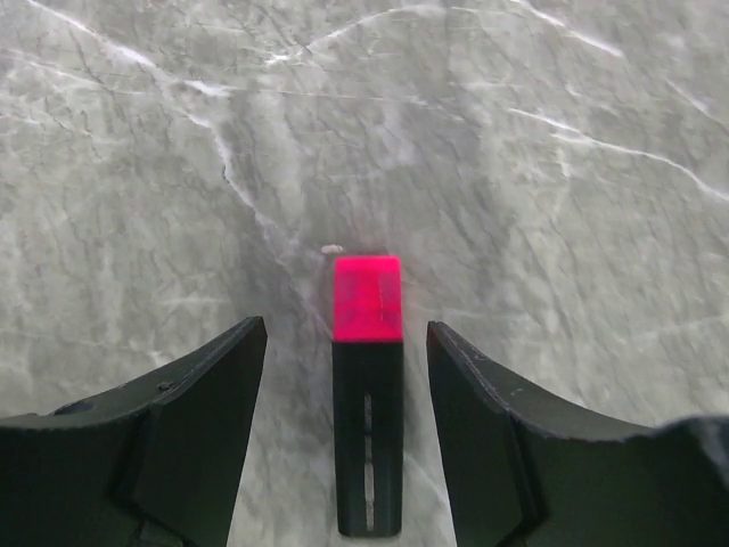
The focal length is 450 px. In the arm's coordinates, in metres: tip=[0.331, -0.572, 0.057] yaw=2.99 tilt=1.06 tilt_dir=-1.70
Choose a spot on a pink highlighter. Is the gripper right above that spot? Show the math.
Pink highlighter: pixel (368, 381)
Where the gripper would land: (349, 332)
Gap right in the image ≈ 0.007 m
Gap up in the image ≈ -0.017 m
Image right, in the arm's axes = (cos(yaw), sin(yaw)) = (cos(2.99), sin(2.99)) = (-0.989, 0.151)
Image up, in the arm's axes = (-sin(yaw), cos(yaw)) = (-0.151, -0.989)
Move = gap right * image right + gap up * image up = 0.007 * (-0.989, 0.151) + (-0.017) * (-0.151, -0.989) = (-0.004, 0.018) m
Goal = tip + move = (0.331, -0.572) + (-0.004, 0.018) = (0.327, -0.554) m
Distance to move = sqrt((-0.004)^2 + 0.018^2) = 0.018 m
Lined up (within 0.02 m)? 0.018 < 0.02, so yes
